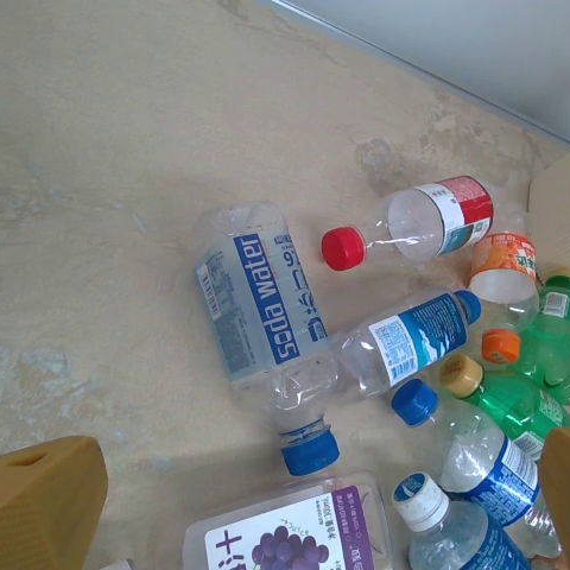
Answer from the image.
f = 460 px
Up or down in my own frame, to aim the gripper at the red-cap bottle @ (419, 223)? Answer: down
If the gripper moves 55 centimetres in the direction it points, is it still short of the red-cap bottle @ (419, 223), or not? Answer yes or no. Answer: no
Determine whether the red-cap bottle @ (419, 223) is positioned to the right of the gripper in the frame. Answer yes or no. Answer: yes
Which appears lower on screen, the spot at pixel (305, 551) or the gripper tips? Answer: the spot at pixel (305, 551)
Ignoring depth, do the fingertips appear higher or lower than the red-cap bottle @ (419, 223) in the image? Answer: lower
